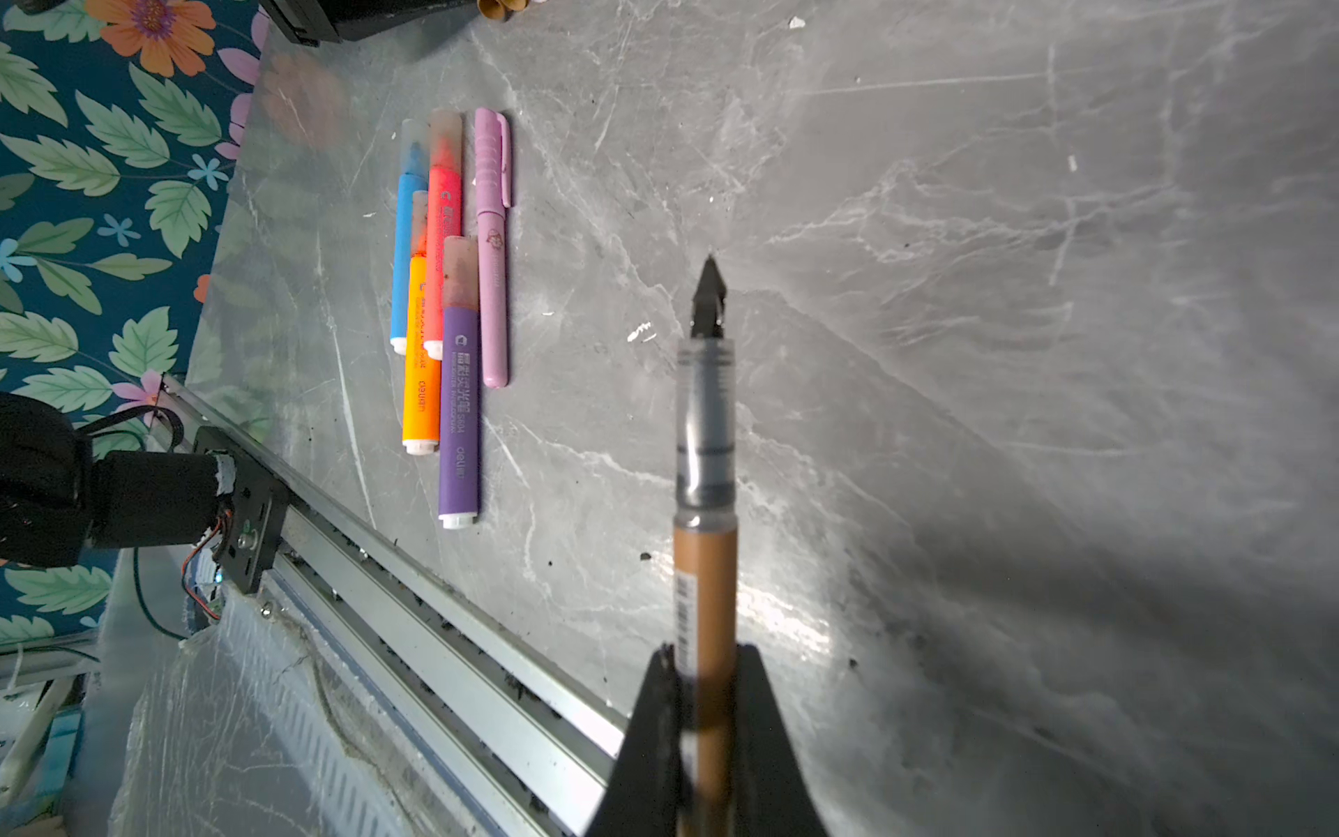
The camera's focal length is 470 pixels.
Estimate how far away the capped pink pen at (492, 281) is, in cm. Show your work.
Real size: about 13.4 cm
Edge pixels: (492, 111), (492, 388)
Apparent size = 388 - 111 = 277 px
Distance = focal length * real size / apparent size = 470 * 13.4 / 277 = 22.7 cm
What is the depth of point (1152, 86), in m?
0.109
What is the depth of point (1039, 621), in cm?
10.7
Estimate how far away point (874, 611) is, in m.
0.125
